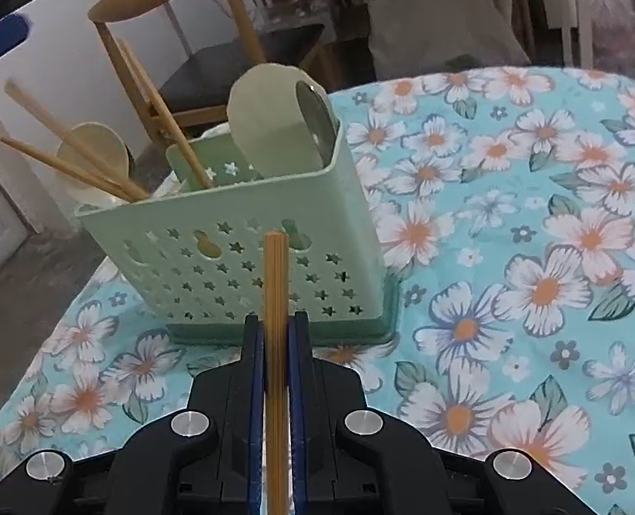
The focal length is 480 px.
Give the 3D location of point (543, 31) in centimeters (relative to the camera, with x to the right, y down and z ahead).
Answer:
(88.1, -83.5, 150.6)

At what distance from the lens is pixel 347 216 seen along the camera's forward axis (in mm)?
249

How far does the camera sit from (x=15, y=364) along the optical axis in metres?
1.154

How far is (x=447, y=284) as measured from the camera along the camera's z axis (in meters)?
0.324

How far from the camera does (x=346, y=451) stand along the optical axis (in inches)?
3.08

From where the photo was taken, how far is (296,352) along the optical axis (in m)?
0.106

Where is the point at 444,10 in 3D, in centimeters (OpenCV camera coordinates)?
(42.1, -78.0, 133.1)

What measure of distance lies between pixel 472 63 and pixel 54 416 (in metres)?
1.215

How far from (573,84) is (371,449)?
479 millimetres

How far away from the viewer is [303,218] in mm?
250

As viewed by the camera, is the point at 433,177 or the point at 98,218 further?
the point at 433,177

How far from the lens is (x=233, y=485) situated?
0.071 metres

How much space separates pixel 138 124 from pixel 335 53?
3.195 feet

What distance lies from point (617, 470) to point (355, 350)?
18.6 centimetres

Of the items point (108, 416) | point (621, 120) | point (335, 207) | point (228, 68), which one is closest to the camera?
point (335, 207)

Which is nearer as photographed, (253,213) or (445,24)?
(253,213)

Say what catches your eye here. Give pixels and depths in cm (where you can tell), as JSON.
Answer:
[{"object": "large pale ladle", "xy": [270, 122], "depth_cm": 27.3}, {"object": "cream round-bowled spoon", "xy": [92, 157]}, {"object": "turquoise cloth", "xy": [578, 249], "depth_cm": 29.4}, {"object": "pale green plastic caddy", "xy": [238, 249], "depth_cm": 28.1}]

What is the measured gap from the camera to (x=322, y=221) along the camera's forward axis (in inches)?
9.85
